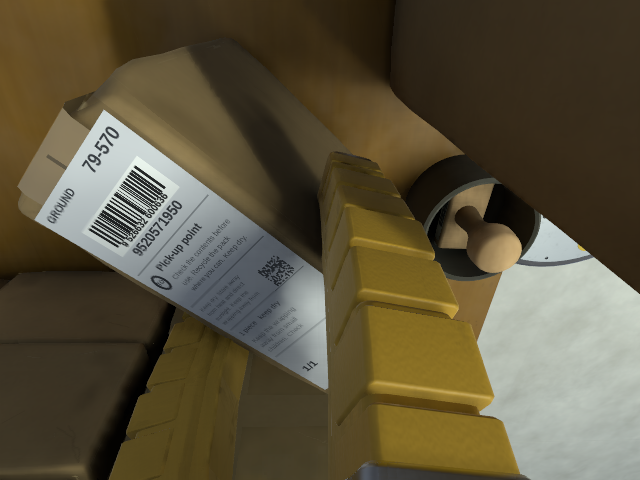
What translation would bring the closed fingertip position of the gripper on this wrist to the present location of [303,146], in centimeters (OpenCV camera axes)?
(-0.6, -5.5, 2.0)

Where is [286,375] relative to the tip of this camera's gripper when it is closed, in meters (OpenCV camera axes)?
(-0.020, 0.071, 0.084)

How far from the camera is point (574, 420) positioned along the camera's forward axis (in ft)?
5.56

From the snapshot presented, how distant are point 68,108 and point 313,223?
66 millimetres

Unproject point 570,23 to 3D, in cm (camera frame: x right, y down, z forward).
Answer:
(5.3, -4.6, 7.6)

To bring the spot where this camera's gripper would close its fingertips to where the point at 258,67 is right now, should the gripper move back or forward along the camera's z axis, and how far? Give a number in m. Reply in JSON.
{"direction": "forward", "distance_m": 0.065}

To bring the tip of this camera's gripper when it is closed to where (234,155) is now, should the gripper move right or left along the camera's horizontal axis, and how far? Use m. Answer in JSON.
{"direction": "left", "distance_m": 0.022}

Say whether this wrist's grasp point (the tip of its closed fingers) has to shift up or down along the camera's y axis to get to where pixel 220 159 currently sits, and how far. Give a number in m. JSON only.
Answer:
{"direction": "up", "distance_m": 0.034}

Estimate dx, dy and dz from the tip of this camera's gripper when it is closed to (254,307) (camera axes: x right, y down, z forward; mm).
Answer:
(-18, 6, -34)

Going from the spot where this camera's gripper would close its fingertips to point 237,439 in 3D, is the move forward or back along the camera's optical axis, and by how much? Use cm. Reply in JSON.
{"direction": "forward", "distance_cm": 4.9}

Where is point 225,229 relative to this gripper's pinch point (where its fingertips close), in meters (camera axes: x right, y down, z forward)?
(-0.023, -0.016, -0.048)

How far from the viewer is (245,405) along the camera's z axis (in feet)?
0.68

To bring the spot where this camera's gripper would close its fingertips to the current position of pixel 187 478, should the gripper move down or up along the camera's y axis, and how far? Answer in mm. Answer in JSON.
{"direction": "down", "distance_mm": 39}

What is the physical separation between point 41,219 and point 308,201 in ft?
0.23

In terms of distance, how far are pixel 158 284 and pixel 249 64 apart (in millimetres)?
140

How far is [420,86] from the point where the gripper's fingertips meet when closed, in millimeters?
105

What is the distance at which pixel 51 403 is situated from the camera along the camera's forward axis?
0.20 m

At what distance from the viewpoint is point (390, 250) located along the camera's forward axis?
2.62 inches

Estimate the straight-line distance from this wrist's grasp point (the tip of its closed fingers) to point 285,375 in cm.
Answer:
11.2

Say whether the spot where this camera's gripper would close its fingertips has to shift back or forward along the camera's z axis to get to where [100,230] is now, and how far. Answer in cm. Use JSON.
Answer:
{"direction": "back", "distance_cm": 4.9}
